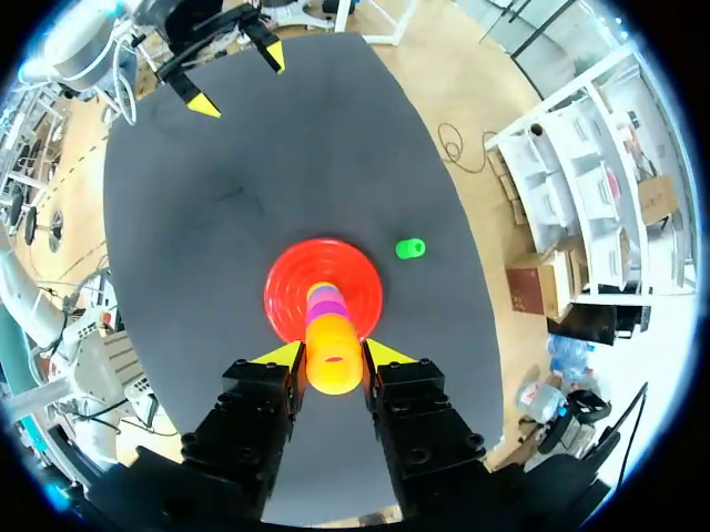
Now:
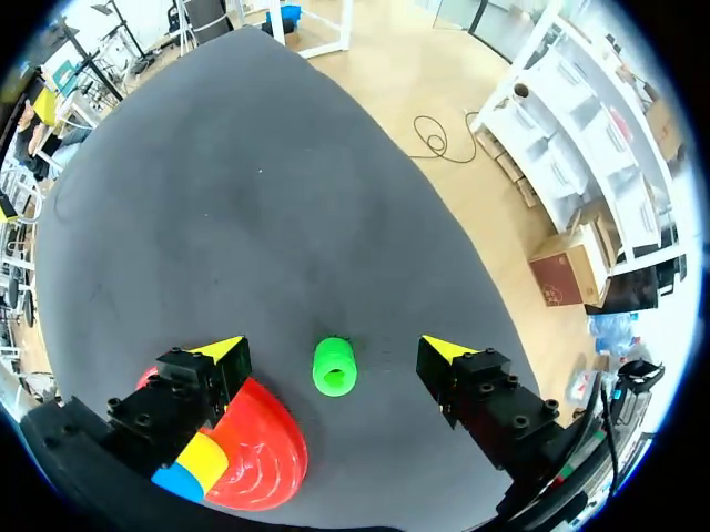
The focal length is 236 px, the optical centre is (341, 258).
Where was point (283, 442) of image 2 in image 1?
[379, 291]
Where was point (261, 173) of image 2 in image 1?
[384, 158]
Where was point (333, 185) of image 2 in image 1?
[417, 176]
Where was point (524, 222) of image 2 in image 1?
[509, 234]
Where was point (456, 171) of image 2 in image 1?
[463, 177]
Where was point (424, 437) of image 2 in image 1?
[437, 309]
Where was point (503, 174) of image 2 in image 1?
[501, 191]
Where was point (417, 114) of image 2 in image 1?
[443, 121]
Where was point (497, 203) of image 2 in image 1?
[490, 212]
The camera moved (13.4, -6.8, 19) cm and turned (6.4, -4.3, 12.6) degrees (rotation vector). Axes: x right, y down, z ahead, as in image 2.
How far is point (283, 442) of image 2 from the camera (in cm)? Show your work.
Match in image 1: (379, 291)
Lens distortion: too large to triangulate
Depth ~ 13.0 cm
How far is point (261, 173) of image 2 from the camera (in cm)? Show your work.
Match in image 1: (384, 158)
Lens distortion: too large to triangulate
Depth ~ 18.4 cm
